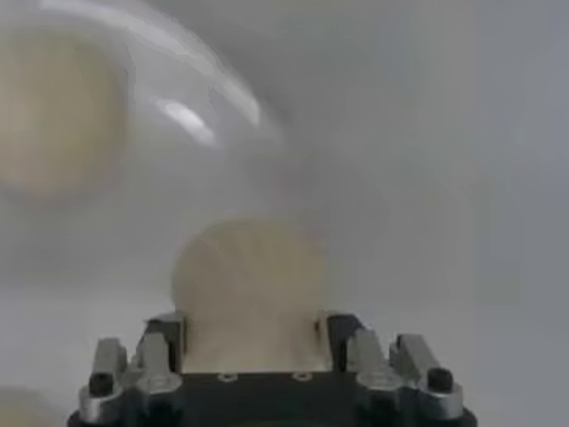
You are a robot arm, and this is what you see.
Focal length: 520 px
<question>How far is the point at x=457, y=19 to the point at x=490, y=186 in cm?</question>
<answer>10.9 centimetres</answer>
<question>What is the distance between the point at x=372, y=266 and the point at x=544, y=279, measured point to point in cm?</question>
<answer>12.2 centimetres</answer>
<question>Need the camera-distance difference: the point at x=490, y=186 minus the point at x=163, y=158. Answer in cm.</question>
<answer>7.1 centimetres</answer>
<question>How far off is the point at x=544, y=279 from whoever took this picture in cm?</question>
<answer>35.4 centimetres</answer>
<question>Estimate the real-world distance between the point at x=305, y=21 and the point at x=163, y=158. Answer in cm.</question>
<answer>12.1 centimetres</answer>
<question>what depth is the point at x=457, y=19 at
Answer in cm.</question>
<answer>34.3 centimetres</answer>
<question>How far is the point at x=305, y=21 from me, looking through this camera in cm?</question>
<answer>31.1 centimetres</answer>
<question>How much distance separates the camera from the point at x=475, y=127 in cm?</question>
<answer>34.3 centimetres</answer>
